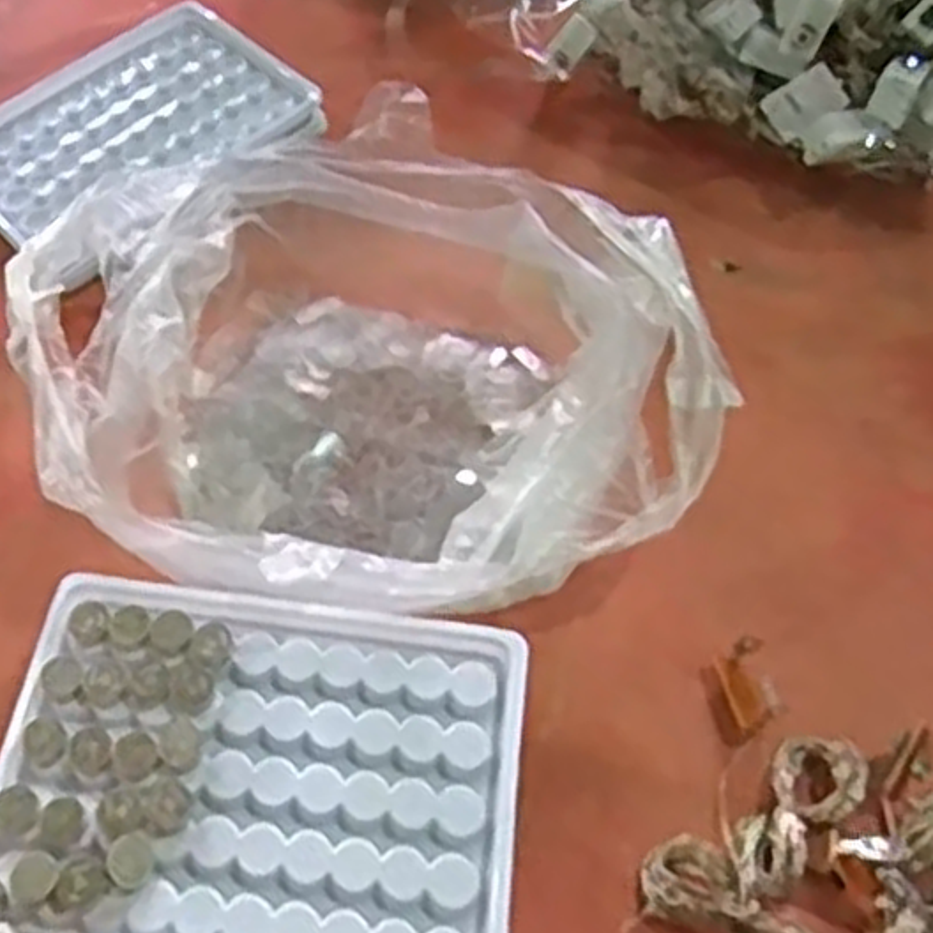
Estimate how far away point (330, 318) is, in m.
0.343
